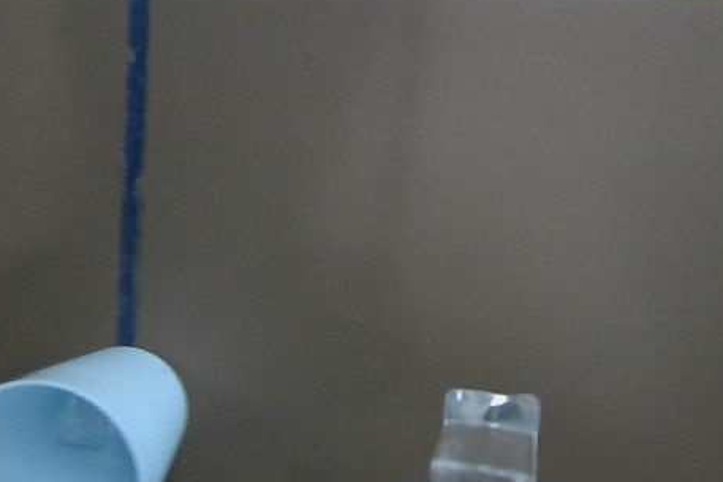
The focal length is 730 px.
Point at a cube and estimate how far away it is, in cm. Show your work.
Pixel: (489, 449)
Endpoints: (435, 453), (536, 459)
Apparent size = √((536 - 435)² + (459 - 453)²) = 101 px
Actual size ≈ 2.3 cm
Distance from the camera = focal length × actual size / apparent size = 730 × 2.3 / 101 = 16.6 cm
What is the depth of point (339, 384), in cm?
33.8
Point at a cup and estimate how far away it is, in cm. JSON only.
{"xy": [52, 436], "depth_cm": 31.6}
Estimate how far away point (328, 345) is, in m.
0.34
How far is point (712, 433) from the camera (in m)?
0.34
